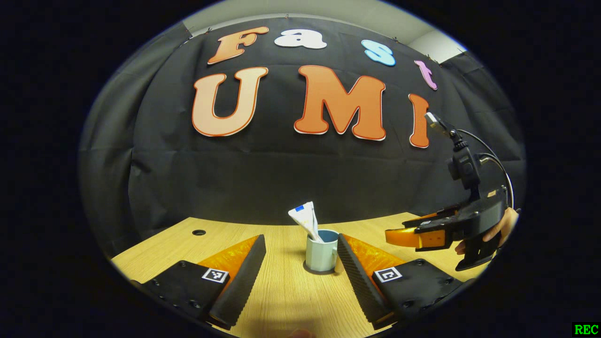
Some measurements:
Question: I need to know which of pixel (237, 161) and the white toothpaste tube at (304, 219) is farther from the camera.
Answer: pixel (237, 161)

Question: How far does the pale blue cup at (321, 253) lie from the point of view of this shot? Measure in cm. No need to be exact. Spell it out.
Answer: twenty-nine centimetres

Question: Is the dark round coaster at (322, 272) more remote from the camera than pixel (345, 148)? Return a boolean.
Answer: false

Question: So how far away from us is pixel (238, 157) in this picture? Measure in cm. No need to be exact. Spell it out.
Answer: fifty centimetres

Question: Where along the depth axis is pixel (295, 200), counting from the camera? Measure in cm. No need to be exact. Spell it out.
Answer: fifty-eight centimetres

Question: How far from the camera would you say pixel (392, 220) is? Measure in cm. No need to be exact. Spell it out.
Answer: sixty-two centimetres

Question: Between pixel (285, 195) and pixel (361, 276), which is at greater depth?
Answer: pixel (285, 195)

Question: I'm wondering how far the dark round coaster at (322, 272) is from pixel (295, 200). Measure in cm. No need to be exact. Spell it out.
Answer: thirty-three centimetres

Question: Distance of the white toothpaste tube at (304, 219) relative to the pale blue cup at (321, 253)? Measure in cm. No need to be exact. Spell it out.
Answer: eleven centimetres

